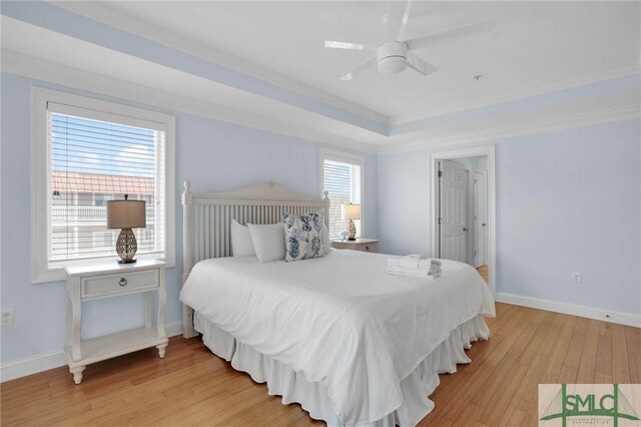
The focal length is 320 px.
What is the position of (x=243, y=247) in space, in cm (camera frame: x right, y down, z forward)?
(-77, 34, 325)

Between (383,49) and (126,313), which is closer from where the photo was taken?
(383,49)

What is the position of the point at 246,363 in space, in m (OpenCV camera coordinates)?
(-0.55, 1.12, 2.40)

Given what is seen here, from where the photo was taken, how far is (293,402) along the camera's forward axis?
2021 mm

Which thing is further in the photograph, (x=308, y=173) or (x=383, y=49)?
(x=308, y=173)

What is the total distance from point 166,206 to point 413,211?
11.9 feet

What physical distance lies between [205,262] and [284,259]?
2.40 ft

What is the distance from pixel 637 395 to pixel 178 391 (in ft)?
9.95

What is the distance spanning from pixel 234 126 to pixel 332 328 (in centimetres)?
269

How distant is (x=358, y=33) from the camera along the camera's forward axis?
2510 mm

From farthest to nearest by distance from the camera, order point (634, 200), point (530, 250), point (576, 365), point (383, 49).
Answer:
point (530, 250) → point (634, 200) → point (576, 365) → point (383, 49)

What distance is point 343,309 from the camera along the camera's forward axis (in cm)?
171

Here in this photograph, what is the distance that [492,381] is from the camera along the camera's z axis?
2.27 m

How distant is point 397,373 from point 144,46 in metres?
2.77

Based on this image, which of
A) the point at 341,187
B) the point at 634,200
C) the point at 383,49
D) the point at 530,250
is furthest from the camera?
the point at 341,187

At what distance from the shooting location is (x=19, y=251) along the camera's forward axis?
2.36 meters

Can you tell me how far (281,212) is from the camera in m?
3.93

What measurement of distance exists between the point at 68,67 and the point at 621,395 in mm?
4585

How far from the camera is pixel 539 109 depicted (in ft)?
11.7

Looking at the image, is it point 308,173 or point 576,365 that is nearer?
point 576,365

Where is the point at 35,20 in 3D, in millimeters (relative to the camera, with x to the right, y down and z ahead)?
(-1743, -1179, 1969)

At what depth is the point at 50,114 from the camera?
2.51 metres

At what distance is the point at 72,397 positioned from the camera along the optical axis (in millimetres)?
2117
